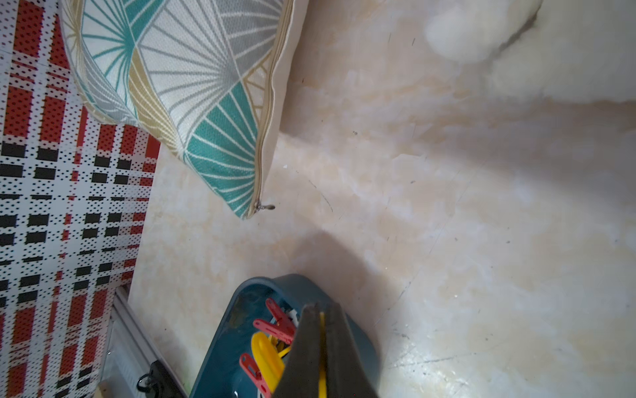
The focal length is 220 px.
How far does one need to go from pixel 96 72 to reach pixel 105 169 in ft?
1.07

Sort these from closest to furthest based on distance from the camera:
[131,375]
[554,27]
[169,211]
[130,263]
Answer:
[554,27] < [169,211] < [131,375] < [130,263]

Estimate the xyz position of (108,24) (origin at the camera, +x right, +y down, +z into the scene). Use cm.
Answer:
(-15.9, -12.0, 16.7)

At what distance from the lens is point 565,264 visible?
0.16 m

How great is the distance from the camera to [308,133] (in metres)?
0.27

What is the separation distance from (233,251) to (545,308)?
0.33 meters

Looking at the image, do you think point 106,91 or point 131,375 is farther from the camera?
point 131,375

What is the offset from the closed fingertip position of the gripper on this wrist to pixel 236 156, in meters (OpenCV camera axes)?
(-0.069, -0.080, 0.079)

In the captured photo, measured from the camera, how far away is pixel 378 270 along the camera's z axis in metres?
0.22

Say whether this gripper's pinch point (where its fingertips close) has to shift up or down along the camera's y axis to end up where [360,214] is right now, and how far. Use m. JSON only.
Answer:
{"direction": "up", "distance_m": 0.034}

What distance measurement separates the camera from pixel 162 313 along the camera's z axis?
1.351ft

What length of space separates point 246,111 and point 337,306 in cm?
14.5

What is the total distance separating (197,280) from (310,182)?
256 mm

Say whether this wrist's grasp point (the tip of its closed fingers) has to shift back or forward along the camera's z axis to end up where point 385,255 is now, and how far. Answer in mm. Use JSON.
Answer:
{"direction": "forward", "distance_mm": 124}

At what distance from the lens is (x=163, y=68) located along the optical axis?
0.519 feet

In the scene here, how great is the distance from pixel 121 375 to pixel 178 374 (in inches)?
8.55

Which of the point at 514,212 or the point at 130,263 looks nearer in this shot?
the point at 514,212

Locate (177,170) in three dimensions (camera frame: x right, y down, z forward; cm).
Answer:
(-25.7, -4.3, 40.4)

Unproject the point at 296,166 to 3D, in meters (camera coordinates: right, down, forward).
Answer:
(-0.027, -0.034, 0.275)

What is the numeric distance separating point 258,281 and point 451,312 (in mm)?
172

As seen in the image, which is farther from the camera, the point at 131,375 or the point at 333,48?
the point at 131,375

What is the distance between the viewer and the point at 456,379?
0.610 feet

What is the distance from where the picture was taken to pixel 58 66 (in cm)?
34.5

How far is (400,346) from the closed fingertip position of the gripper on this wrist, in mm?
156

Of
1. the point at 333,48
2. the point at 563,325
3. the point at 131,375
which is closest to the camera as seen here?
the point at 563,325

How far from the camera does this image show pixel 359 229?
23.2 cm

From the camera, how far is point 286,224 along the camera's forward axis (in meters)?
0.28
